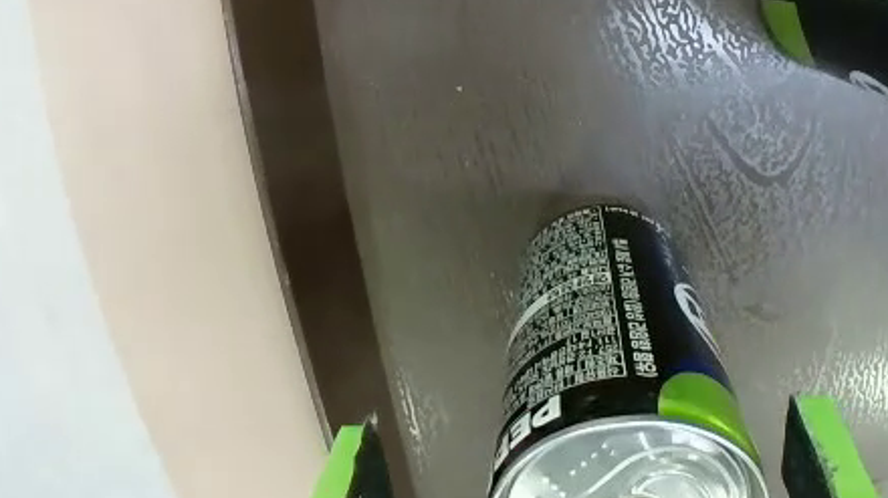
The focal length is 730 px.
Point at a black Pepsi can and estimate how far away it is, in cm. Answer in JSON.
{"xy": [610, 418], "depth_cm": 11.7}
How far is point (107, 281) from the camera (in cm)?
23.7
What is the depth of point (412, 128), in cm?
21.9
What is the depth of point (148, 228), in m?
0.23
